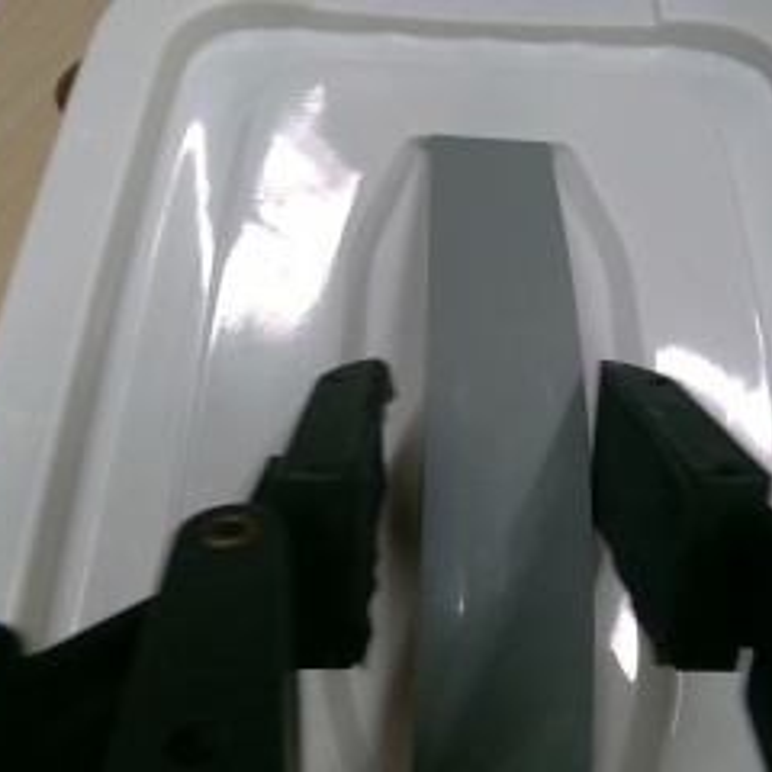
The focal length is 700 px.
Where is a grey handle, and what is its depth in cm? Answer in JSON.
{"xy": [500, 419], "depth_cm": 9.4}
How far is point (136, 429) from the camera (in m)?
0.109
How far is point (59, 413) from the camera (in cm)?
10.1
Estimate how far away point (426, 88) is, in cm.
15.2
